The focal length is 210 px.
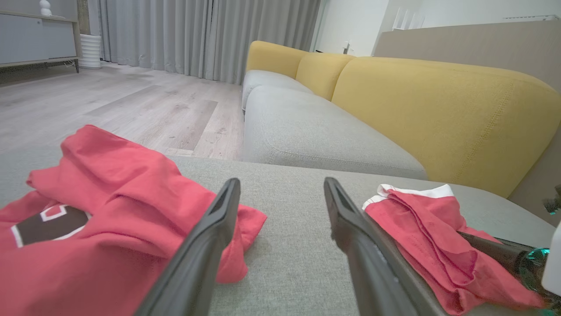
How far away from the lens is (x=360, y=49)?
72.68 inches

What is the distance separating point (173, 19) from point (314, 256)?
372.1 cm

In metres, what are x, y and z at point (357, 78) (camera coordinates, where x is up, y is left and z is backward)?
(0.535, -0.463, -1.272)

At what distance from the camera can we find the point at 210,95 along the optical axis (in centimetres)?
238.1

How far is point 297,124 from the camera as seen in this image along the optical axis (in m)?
0.702

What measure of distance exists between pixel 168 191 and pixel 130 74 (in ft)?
10.101

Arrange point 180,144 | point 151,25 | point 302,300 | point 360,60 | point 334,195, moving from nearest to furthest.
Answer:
point 334,195
point 302,300
point 180,144
point 360,60
point 151,25

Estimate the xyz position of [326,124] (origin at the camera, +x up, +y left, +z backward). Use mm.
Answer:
(150, -162, -748)

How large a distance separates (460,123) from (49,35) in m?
2.864

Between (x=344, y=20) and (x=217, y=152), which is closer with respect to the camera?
(x=217, y=152)

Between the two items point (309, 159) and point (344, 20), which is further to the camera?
point (344, 20)

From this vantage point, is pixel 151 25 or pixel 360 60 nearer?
pixel 360 60

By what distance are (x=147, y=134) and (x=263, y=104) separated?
2.410 feet

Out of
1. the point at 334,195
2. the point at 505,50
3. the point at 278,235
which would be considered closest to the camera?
the point at 334,195

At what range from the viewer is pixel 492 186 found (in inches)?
26.20

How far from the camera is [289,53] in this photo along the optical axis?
248.9cm

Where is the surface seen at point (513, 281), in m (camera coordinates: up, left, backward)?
(-0.101, -0.207, -0.177)

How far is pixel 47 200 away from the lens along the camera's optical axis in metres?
0.159

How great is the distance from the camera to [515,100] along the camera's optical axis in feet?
1.793

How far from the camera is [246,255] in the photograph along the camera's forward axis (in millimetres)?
193

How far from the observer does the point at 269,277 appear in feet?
0.590

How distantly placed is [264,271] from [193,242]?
133mm

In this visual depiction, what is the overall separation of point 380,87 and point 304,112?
476 millimetres
